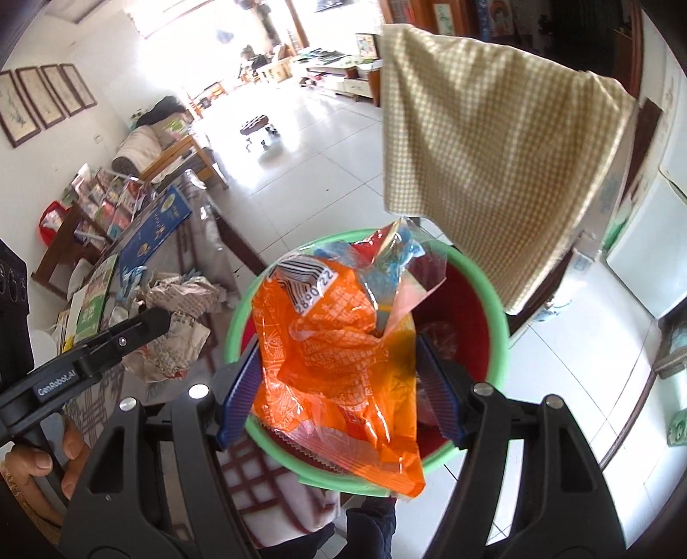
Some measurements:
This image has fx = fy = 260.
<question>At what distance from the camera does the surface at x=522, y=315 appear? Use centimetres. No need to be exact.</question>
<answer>40 centimetres</answer>
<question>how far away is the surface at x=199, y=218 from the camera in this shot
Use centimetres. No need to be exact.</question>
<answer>50 centimetres</answer>
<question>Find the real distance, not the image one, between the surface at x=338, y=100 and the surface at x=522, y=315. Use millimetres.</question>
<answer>2814 millimetres</answer>
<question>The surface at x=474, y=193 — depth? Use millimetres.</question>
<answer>363 millimetres</answer>
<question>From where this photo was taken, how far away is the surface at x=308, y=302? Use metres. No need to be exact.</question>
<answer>0.09 metres</answer>
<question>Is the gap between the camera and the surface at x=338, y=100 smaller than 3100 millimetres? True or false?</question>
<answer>true</answer>
